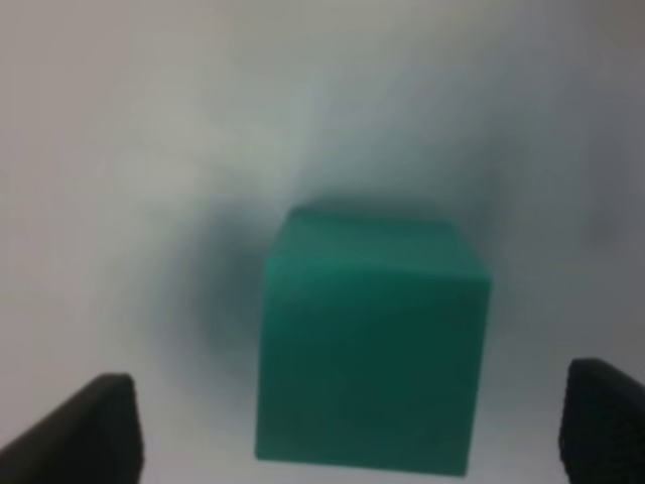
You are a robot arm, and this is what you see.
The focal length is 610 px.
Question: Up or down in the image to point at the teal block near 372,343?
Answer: Up

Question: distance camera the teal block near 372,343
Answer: 10.7 centimetres

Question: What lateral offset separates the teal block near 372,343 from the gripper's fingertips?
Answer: Right: 0.6 centimetres

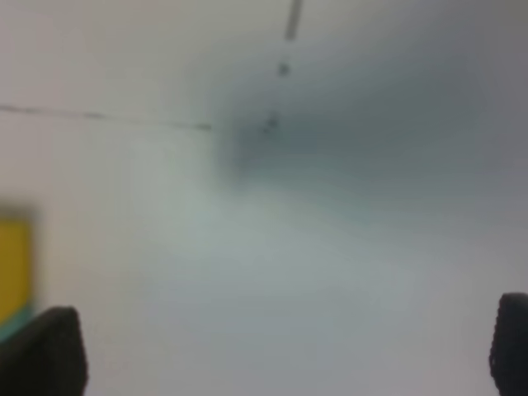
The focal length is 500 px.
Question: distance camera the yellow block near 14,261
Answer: 22.4 centimetres

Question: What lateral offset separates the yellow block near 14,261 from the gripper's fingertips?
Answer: Left: 11.1 centimetres

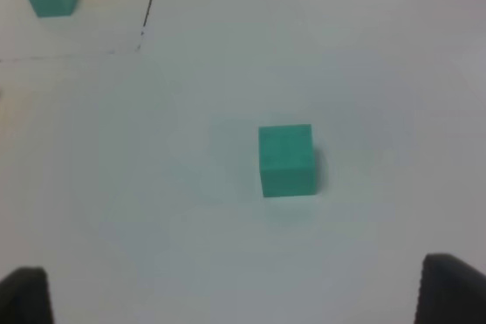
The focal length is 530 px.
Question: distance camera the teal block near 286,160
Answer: 39.2 centimetres

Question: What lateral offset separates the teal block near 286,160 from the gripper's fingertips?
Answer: Right: 6.0 centimetres

